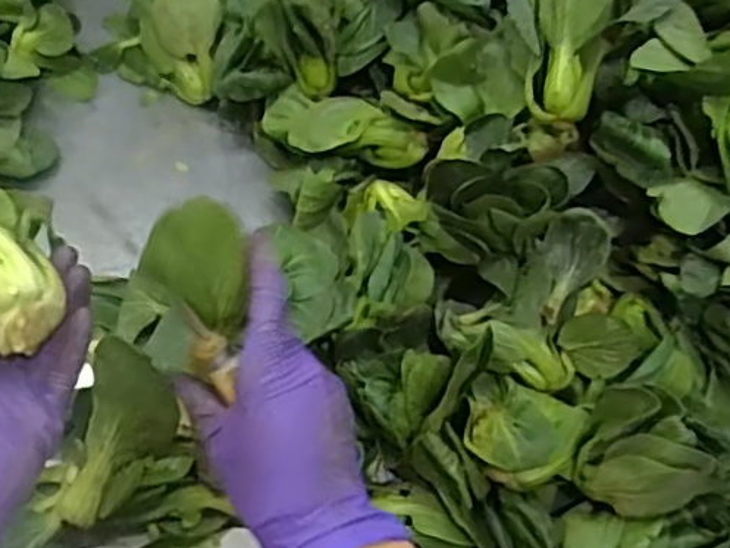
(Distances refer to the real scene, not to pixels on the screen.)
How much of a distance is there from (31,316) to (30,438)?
0.204ft

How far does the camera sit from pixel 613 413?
54.3 cm

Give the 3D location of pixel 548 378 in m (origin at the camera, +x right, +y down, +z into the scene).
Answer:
(0.128, 0.073, 0.596)

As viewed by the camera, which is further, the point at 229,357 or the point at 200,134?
the point at 200,134

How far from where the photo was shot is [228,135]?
0.78 m

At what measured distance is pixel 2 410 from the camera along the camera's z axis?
1.380 feet

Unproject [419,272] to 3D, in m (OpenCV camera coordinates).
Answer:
(0.039, -0.001, 0.606)

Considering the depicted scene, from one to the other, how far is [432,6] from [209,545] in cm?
43.0

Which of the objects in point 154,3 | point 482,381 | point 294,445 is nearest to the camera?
point 294,445

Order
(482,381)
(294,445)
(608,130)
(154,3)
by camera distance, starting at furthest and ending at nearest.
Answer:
1. (154,3)
2. (482,381)
3. (608,130)
4. (294,445)

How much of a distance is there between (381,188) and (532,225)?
5.51 inches

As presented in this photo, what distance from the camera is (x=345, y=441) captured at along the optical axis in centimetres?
42.1

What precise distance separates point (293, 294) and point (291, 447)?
0.25 m

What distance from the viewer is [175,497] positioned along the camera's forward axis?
1.963 feet

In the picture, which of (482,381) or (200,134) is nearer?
(482,381)

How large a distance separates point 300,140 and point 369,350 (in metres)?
0.19

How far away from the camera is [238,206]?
0.76m

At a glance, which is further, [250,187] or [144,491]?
[250,187]

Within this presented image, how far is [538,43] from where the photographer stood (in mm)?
590

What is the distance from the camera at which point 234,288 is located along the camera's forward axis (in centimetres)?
44.7

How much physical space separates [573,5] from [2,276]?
1.323 ft

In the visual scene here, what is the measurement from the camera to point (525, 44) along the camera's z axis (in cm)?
59.7

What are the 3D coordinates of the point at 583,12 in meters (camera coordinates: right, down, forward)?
(0.146, -0.174, 0.567)
